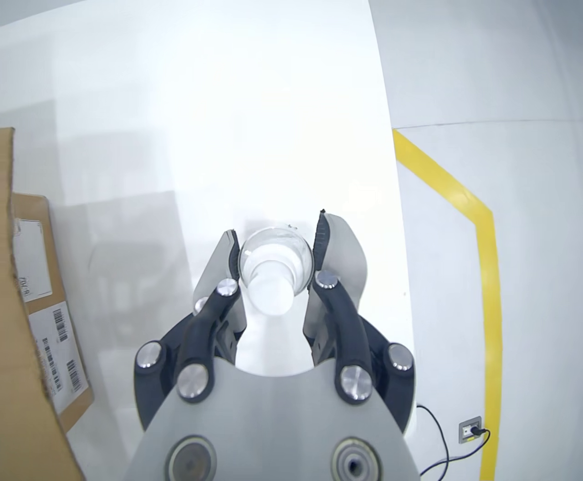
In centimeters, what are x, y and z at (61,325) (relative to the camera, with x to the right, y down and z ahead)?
(-22.3, 9.7, 20.6)

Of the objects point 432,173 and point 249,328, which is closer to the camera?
point 249,328

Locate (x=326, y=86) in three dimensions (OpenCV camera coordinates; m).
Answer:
(0.048, -0.157, 0.231)

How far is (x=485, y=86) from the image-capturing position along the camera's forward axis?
89.0cm

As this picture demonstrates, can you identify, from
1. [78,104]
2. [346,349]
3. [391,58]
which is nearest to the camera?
[346,349]

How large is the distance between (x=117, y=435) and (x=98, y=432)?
2.4cm

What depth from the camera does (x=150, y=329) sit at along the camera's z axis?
23.0 cm

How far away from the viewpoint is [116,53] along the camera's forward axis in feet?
0.698

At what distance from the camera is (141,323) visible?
22.9 cm

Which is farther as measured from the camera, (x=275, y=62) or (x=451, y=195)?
(x=451, y=195)

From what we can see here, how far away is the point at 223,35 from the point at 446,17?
1.289 metres

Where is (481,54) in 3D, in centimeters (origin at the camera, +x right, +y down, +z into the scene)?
(92.8, -81.4, 88.4)

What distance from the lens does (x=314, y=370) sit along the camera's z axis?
0.204 ft

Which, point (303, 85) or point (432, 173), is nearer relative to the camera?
point (303, 85)

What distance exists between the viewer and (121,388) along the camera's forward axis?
0.754 feet

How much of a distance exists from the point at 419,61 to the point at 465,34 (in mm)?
309

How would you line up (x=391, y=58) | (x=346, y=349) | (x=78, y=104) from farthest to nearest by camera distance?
1. (x=391, y=58)
2. (x=78, y=104)
3. (x=346, y=349)

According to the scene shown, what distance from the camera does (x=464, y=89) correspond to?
2.904ft

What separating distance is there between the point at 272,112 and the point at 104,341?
0.307 m

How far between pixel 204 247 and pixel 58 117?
206mm

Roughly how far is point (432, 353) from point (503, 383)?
511 millimetres

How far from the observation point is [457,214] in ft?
2.938

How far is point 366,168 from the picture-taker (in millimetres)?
239
